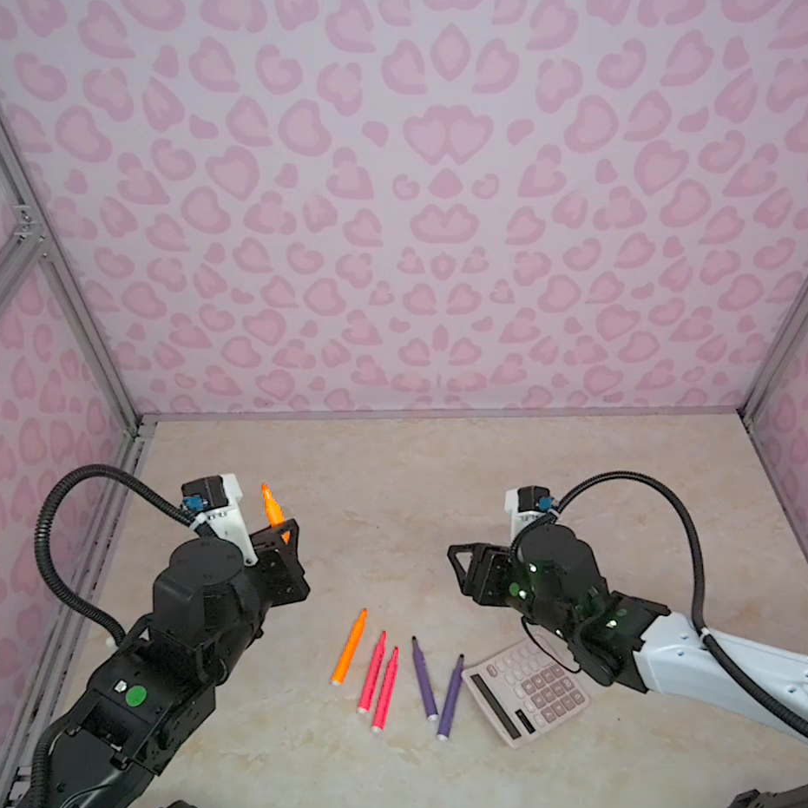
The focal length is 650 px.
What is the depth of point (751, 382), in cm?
121.6
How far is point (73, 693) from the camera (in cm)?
90.5
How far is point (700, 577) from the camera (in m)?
0.640
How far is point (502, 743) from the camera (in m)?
0.818
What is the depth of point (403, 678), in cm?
90.9
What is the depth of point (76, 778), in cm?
45.3
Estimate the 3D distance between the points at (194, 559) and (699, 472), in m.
0.936
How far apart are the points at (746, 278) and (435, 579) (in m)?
0.700
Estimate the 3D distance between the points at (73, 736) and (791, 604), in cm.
97.0
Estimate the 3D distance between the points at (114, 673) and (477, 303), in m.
0.809
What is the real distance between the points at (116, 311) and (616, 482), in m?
0.850
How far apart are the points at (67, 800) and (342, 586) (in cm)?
58.2
